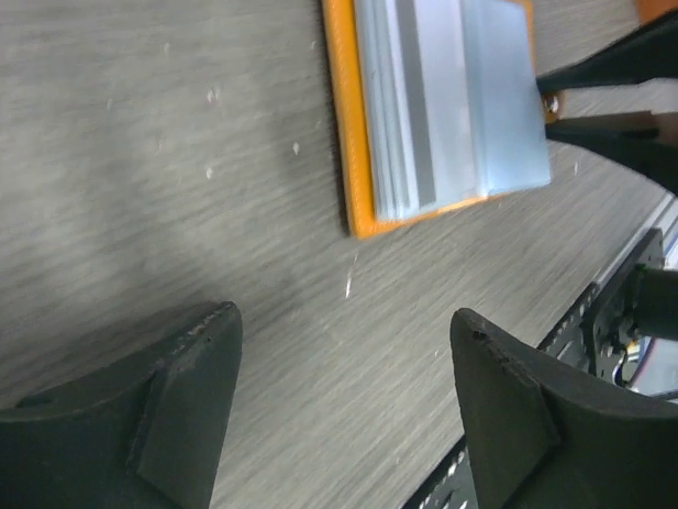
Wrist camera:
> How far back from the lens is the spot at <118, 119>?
about 4.9 inches
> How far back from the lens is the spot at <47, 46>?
about 4.5 inches
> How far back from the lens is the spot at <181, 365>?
about 3.8 inches
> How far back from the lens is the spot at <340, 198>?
about 7.1 inches
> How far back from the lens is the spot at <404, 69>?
about 7.1 inches
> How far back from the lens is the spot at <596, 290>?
about 15.0 inches
